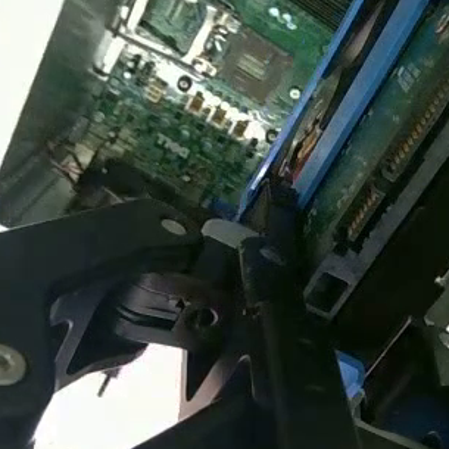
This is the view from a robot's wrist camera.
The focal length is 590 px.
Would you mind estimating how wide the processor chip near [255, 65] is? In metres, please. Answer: About 0.041 m.
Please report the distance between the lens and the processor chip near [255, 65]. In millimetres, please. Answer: About 416 mm.
